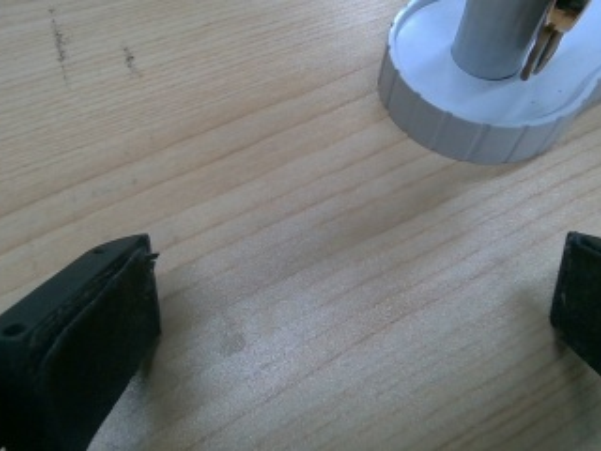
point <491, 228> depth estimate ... 4.2 inches.
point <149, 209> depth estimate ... 4.4 inches.
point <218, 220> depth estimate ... 4.3 inches.
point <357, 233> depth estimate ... 4.2 inches.
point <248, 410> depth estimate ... 3.5 inches.
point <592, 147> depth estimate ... 4.6 inches.
